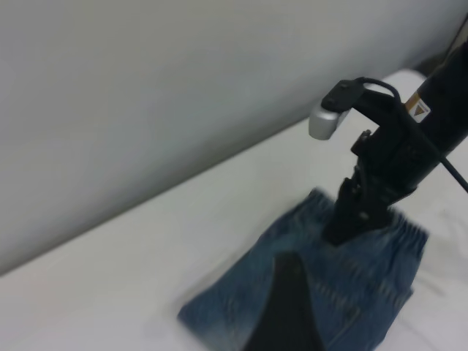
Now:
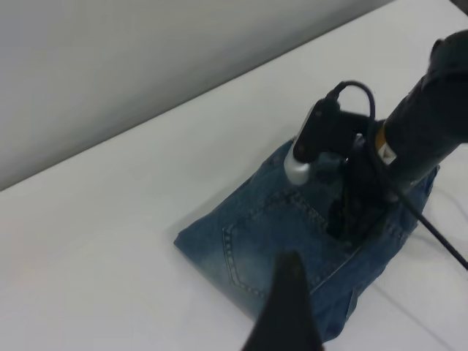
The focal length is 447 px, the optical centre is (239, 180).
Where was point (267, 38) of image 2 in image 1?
[265, 117]
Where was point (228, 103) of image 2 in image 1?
[229, 177]
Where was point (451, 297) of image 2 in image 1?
out of view
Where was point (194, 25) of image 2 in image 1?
[197, 109]
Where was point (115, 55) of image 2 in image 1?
[124, 137]
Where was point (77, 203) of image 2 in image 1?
[83, 277]
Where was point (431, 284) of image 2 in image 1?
out of view
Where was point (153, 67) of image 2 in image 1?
[160, 147]
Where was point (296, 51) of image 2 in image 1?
[292, 128]
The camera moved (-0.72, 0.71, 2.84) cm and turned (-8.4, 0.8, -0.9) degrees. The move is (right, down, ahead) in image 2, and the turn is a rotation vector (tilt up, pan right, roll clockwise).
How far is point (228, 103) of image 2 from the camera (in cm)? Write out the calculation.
In image 1: (229, 177)
Lens distortion: small
Without the rotation = (229, 177) rotated by (8.4, -0.8, 0.9) degrees = (223, 111)
Disparity in y = 111 - 103 = 8 px, too small to triangulate
Depth ≈ 63.5 cm
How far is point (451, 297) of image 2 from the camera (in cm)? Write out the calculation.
In image 1: out of view, so can't triangulate
Depth ≈ 49.5 cm
